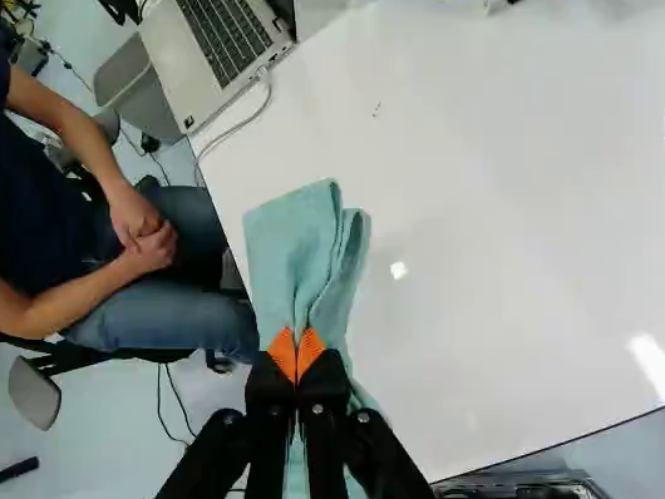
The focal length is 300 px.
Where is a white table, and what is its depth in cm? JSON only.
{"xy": [510, 216], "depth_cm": 30.8}
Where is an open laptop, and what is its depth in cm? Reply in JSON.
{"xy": [211, 39], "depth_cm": 50.0}
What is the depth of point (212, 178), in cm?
47.5
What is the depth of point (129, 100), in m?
1.328
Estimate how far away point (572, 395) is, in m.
0.268
